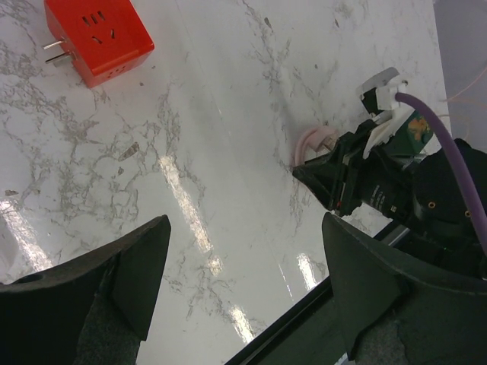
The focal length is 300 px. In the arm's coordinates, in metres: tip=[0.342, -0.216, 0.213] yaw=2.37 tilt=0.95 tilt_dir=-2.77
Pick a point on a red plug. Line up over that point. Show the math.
Red plug: at (100, 34)
Where the gripper would land: (153, 194)
Gap right in the picture ~ -0.053 m
Gap up in the picture ~ 0.133 m
Picture right, in the arm's axes = (cos(yaw), sin(yaw)) = (cos(2.37), sin(2.37)) = (-0.717, 0.697)
Picture up, in the arm's axes = (-sin(yaw), cos(yaw)) = (-0.697, -0.717)
Move = gap right * picture right + gap up * picture up = -0.053 * (-0.717, 0.697) + 0.133 * (-0.697, -0.717) = (-0.055, -0.132) m
Target = tip + move = (0.342, -0.216) + (-0.055, -0.132) = (0.287, -0.348) m
Length of the move = sqrt((-0.055)**2 + (-0.132)**2) = 0.143 m
Lined up to begin with (within 0.02 m)? 0.143 >= 0.02, so no
